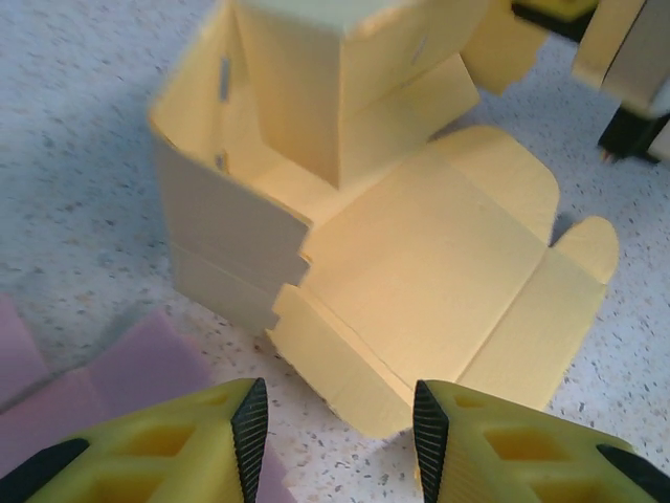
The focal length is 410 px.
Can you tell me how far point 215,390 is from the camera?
82 mm

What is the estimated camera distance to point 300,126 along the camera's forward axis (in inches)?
4.63

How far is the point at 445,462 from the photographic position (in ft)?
0.228

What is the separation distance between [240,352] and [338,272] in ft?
0.200

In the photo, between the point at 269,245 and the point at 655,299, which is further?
the point at 655,299

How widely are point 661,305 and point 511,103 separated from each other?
171 mm

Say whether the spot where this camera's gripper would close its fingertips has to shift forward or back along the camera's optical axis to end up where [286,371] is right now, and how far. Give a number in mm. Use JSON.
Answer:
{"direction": "forward", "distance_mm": 89}

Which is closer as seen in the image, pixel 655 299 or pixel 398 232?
pixel 398 232

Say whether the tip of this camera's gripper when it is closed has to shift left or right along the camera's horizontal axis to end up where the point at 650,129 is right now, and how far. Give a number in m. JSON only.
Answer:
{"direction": "right", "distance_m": 0.073}

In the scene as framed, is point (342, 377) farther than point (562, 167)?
No

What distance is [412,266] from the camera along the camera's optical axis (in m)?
0.219

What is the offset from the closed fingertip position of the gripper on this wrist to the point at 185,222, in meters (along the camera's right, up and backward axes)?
(-0.041, 0.042, -0.016)

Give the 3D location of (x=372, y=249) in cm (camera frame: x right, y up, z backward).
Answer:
(2.0, 0.1, -21.7)

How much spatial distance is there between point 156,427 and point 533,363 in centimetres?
20.1

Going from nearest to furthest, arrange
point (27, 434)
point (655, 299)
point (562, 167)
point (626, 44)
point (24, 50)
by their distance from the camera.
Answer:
point (626, 44), point (27, 434), point (24, 50), point (655, 299), point (562, 167)

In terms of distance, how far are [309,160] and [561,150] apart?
249mm

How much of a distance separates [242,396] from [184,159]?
5.2 centimetres

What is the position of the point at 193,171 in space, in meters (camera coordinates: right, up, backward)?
(-0.032, 0.018, -0.092)

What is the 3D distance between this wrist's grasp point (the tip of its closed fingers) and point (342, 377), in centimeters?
9.4

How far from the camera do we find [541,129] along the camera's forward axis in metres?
0.303

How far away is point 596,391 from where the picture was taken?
0.216m

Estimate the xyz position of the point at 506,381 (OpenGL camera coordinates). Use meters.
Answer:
(0.087, -0.066, -0.206)

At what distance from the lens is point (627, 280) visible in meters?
0.257

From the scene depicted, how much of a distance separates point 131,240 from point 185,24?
155mm

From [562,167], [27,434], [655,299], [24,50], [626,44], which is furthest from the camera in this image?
[562,167]

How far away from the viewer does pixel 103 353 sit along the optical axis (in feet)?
0.534

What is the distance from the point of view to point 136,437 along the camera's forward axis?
0.065 metres
